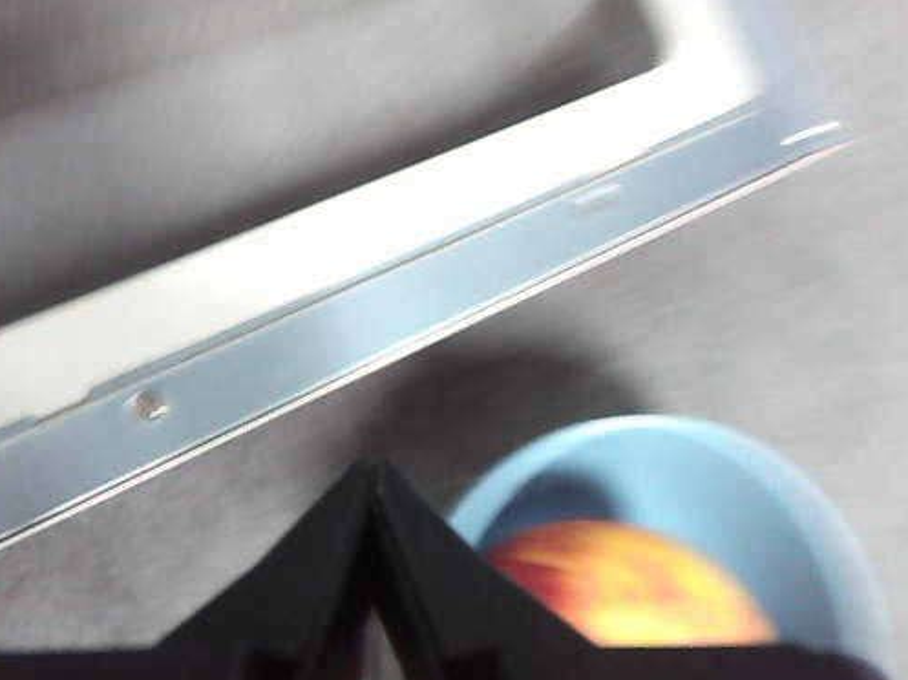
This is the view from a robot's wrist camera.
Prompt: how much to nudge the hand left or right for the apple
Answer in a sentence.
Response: Relative to the jaws, the side-to-side position of the apple is 55 mm right.

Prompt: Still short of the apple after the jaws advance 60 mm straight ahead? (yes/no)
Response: no

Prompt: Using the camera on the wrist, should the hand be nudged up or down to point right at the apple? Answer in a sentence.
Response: In the gripper's camera frame, the direction toward the apple is down.

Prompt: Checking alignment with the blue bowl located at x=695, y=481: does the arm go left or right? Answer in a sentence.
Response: Aligning the TCP with the blue bowl requires a shift to the right.

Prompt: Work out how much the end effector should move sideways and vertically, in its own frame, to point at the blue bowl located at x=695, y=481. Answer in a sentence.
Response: In the gripper's own frame, pointing the fingers straight at the blue bowl located at x=695, y=481 calls for a shift of 82 mm right and 41 mm down.

